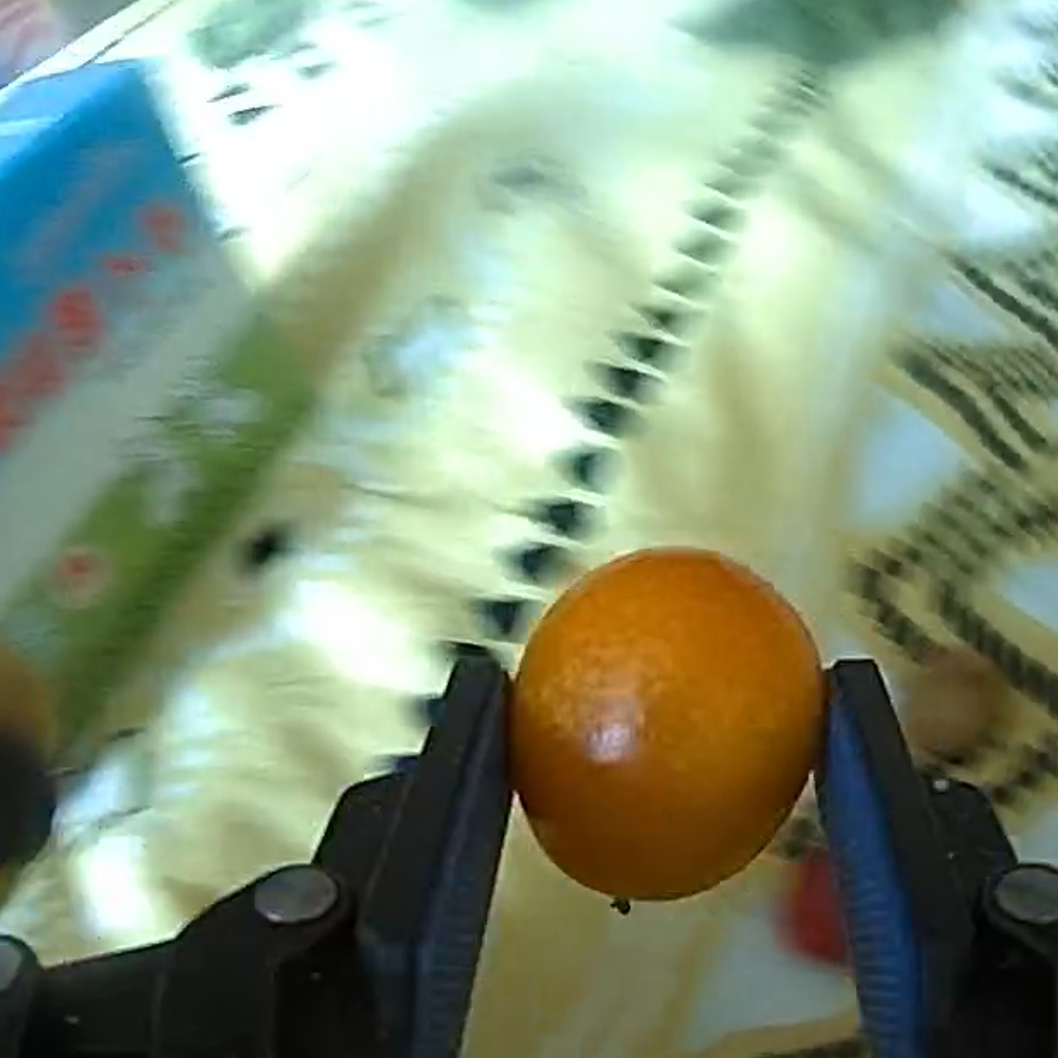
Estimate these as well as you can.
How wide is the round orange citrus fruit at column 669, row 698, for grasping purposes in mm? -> approx. 32 mm
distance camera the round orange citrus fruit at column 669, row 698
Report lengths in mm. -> approx. 99 mm
